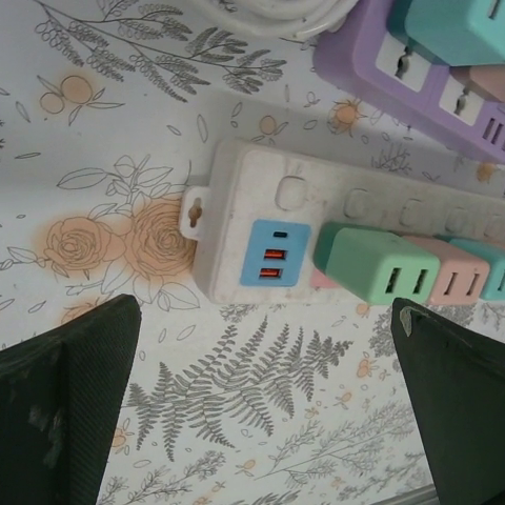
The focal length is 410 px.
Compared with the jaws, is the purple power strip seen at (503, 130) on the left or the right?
right
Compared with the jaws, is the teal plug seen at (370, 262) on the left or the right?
right
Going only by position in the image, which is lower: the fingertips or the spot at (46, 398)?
the spot at (46, 398)
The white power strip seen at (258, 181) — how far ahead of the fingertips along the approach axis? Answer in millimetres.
about 62 millimetres
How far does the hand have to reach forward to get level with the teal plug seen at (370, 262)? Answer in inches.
about 1.2 inches
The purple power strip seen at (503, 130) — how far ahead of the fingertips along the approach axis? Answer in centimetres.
about 13.7 centimetres
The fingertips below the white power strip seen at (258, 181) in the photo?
yes
